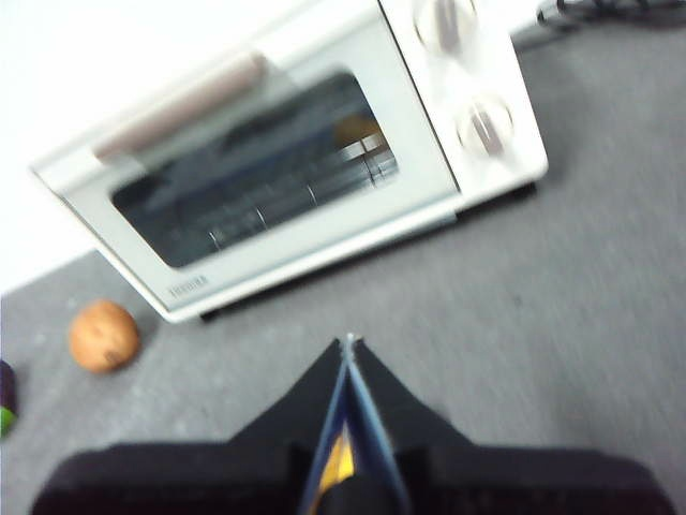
[request] If one arm comes in from the left edge of the photo and another from the right, which arm is nearer to the handle, left or right?
[reply] left
[request] Should an alarm that triggers when the potato is left of the gripper in the camera view stay silent?
[reply] no
[request] Viewing this photo on a small screen that starts at the top and scrolls down, which of the handle or the potato comes into view first?
[reply] the handle
[request] Does the potato fall short of being as close to the camera as the handle?
[reply] yes
